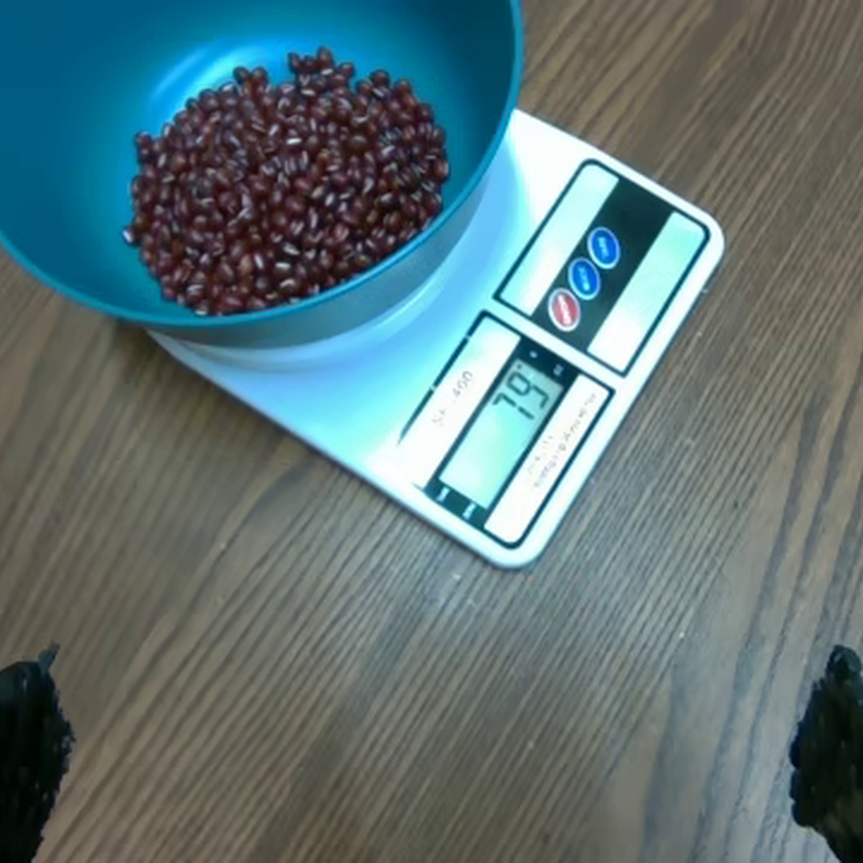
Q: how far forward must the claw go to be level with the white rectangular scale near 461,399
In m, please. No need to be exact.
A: 0.18 m
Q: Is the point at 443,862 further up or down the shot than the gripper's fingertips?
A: Down
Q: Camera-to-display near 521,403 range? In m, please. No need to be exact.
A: 0.28 m
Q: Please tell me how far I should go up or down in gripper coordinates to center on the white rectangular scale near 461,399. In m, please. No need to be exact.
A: Down 0.04 m
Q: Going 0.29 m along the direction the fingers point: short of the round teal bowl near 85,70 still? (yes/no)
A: No
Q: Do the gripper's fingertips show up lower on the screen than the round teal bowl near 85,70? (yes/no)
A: Yes
